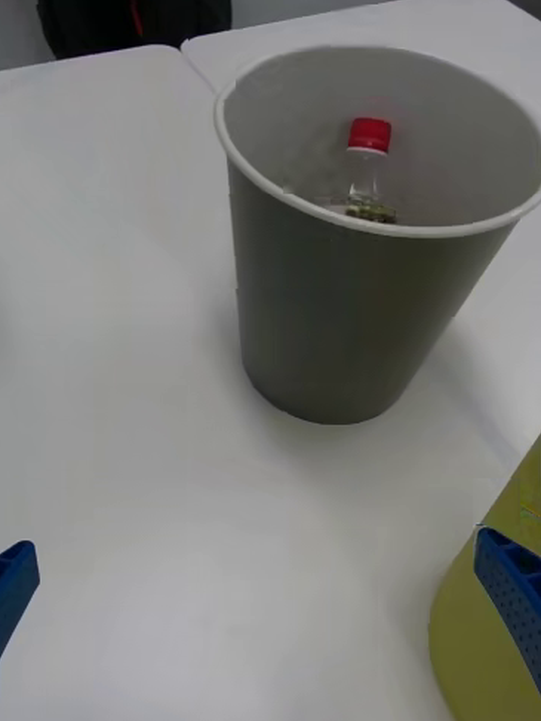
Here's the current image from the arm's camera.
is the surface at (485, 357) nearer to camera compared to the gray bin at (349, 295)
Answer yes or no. No.
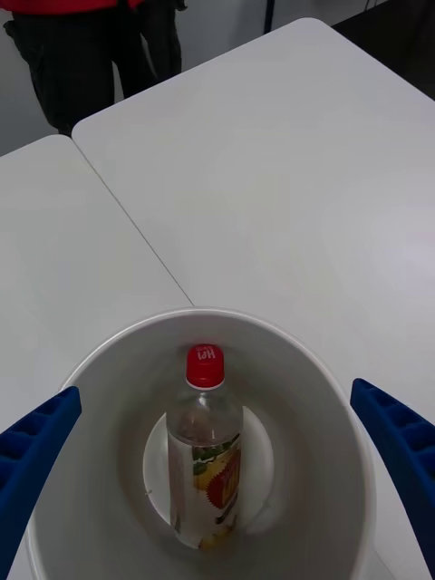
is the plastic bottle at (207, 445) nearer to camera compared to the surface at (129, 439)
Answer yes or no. Yes.
